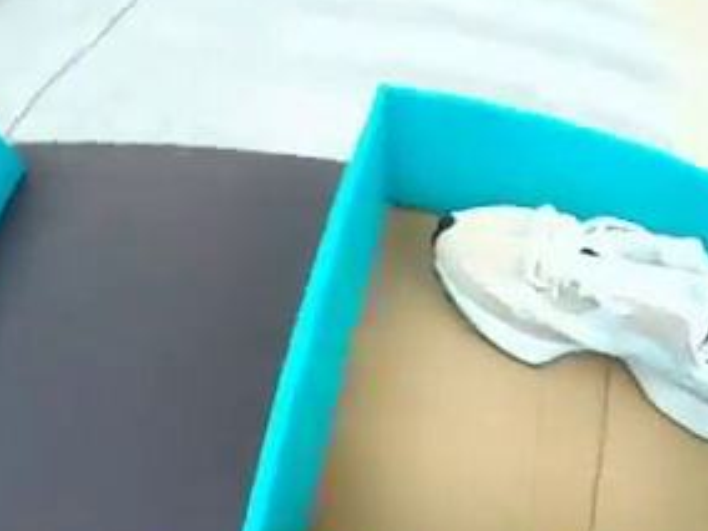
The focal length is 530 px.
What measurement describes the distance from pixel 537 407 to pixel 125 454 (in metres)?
0.319

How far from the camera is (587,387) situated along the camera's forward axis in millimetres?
372

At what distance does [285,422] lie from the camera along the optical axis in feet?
0.762

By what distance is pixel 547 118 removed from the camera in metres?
0.325

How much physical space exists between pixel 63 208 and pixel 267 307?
0.260 m

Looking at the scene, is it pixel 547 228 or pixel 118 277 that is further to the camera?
pixel 118 277

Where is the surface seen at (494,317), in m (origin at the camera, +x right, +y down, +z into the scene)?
(0.100, 0.035, 0.365)

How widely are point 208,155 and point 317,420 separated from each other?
0.997 feet

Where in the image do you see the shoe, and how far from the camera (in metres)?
(624,315), 0.297 metres

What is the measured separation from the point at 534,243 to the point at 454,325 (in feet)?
0.320

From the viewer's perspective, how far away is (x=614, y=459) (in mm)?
343

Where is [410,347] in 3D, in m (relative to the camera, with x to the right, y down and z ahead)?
(0.042, 0.062, 0.392)

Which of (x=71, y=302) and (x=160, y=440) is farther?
(x=71, y=302)

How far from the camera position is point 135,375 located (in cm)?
39.3

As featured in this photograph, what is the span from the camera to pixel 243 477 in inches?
13.82

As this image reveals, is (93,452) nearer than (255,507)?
No

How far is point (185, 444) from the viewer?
36.4cm

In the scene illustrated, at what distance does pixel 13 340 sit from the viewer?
0.414 metres
